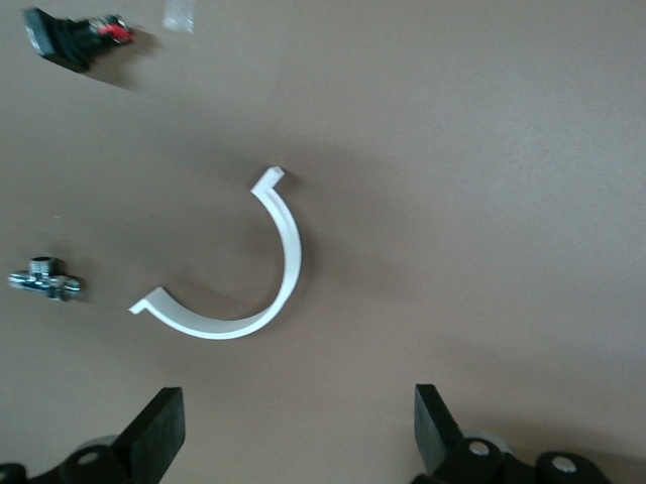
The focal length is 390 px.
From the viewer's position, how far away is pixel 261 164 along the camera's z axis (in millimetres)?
330

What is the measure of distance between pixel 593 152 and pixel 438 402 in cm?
25.7

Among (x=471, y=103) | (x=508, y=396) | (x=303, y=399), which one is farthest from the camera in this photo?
(x=303, y=399)

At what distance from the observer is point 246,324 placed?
0.35 metres

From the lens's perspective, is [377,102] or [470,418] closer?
[377,102]

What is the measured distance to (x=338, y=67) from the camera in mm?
301

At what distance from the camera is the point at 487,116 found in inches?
11.57

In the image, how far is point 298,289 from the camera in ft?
1.16

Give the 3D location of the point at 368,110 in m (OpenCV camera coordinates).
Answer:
(0.033, -0.106, 0.306)

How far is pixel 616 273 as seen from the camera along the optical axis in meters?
0.31

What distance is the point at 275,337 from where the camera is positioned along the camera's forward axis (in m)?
0.37

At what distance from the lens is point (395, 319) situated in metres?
0.35

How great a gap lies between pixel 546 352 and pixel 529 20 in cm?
26.3

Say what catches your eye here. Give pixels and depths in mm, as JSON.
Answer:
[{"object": "white C-shaped clip", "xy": [291, 254], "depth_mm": 325}]

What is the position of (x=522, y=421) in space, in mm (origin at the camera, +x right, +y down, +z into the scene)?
(180, 161, 356)

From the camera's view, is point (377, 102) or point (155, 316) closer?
point (377, 102)

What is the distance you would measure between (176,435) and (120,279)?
11.06 inches
